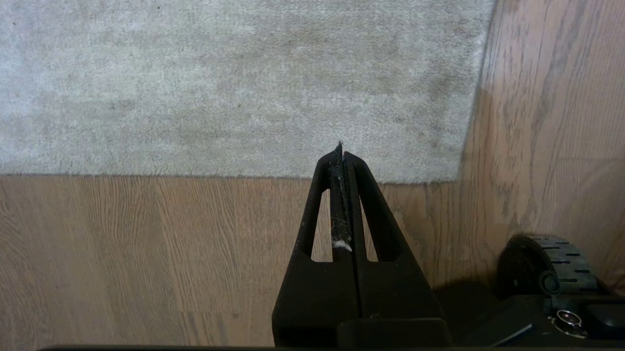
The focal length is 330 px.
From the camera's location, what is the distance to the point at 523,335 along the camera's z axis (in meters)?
0.331

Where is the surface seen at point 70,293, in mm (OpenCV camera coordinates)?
(-494, 240, 647)

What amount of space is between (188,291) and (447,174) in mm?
514

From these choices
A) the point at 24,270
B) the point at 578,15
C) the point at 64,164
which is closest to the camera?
the point at 578,15

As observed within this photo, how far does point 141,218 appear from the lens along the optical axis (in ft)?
1.834

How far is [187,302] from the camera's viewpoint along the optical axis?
626 mm

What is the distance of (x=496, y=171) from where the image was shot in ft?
1.669

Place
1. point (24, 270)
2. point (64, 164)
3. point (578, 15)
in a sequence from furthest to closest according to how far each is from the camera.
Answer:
point (24, 270), point (64, 164), point (578, 15)

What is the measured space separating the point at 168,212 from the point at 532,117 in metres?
0.600

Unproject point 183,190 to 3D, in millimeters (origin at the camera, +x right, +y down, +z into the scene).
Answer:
(-214, 26, 532)

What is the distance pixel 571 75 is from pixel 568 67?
13 mm

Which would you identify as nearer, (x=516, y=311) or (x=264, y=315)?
(x=516, y=311)

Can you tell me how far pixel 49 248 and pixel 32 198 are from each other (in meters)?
0.106

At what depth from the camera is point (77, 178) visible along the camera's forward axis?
0.541 metres

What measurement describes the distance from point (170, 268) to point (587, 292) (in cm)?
65.3

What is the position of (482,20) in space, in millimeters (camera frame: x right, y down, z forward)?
(225, -205, 425)

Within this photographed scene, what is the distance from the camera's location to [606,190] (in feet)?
1.680

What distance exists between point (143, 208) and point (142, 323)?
0.925 feet

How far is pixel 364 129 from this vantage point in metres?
0.476

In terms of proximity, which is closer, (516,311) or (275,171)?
(516,311)

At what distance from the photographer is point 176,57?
0.452 meters

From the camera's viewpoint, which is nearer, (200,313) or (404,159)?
(404,159)

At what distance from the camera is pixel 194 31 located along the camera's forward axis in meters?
0.440
